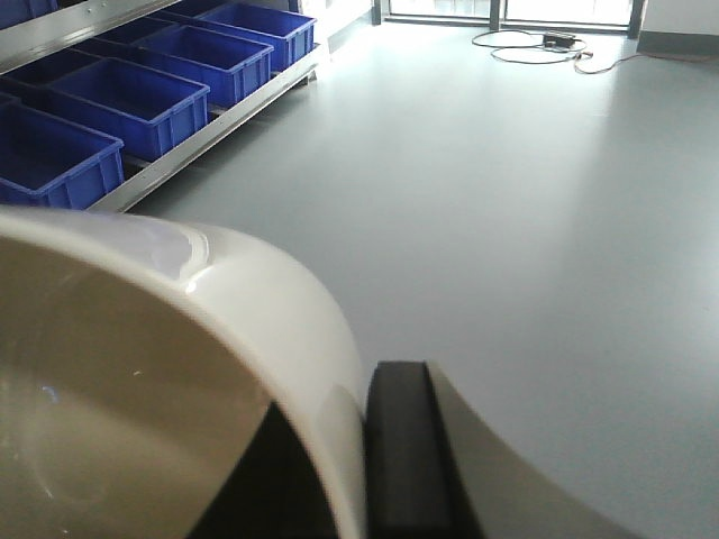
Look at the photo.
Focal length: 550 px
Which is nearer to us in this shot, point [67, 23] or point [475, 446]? Point [475, 446]
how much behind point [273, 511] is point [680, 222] 170.1 centimeters
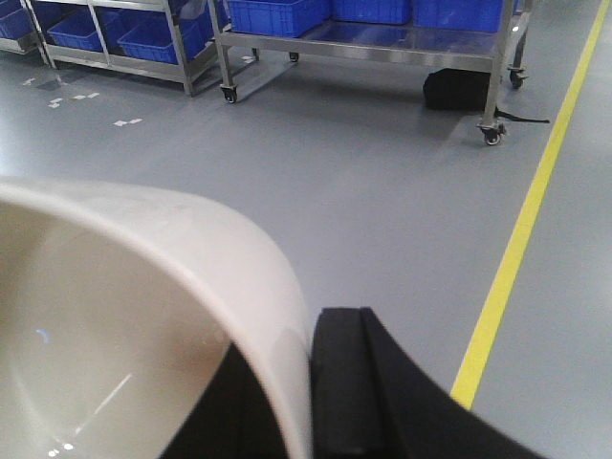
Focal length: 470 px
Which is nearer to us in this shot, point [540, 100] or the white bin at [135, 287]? The white bin at [135, 287]
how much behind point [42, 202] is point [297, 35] 225.4 centimeters
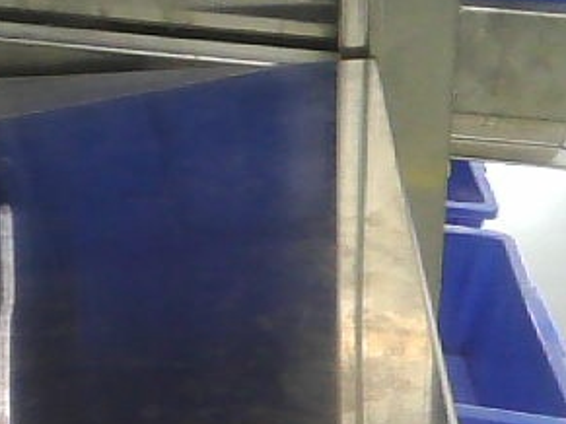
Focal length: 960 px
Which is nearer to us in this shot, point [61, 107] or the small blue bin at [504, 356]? Point [61, 107]
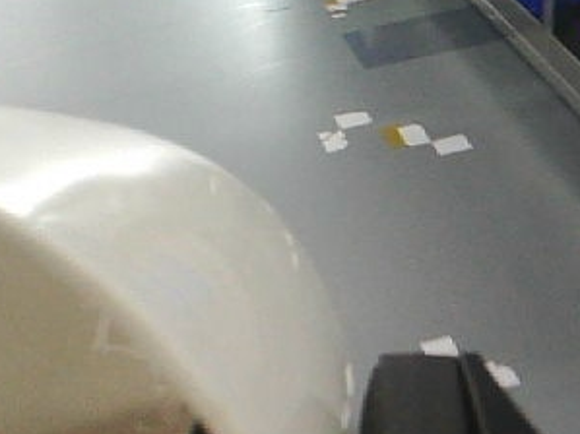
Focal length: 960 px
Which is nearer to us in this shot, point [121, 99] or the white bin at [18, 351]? The white bin at [18, 351]
